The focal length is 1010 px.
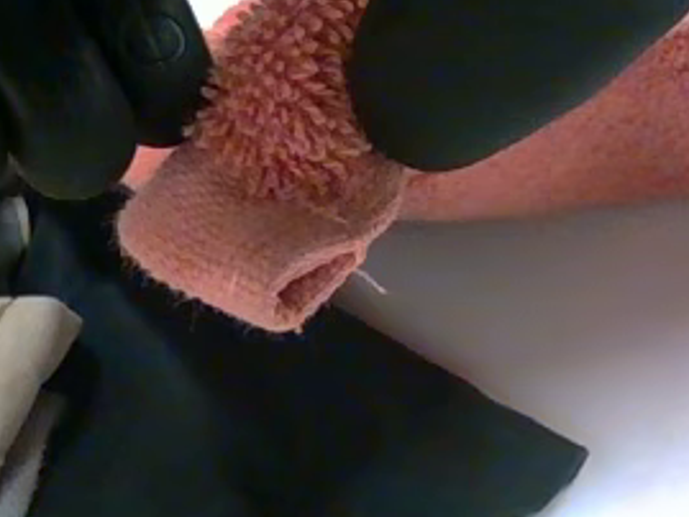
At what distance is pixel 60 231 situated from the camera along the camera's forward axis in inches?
10.96

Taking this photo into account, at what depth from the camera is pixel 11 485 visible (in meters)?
0.205

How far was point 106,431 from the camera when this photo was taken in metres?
0.225

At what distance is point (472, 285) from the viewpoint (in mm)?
262

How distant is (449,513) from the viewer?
0.218 metres

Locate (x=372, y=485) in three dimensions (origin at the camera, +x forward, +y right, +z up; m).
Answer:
(0.220, 0.005, -0.048)

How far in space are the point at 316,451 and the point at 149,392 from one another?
0.133 feet

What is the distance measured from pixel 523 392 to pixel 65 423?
10.5 cm

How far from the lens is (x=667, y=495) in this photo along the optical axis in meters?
0.213

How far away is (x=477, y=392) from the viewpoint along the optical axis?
23.0 centimetres

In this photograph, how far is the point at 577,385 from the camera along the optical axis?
0.235 metres

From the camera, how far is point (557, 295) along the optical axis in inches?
9.94

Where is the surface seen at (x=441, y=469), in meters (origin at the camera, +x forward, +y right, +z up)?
(0.222, 0.020, -0.045)

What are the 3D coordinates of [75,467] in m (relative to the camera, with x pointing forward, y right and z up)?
(0.217, -0.059, -0.046)
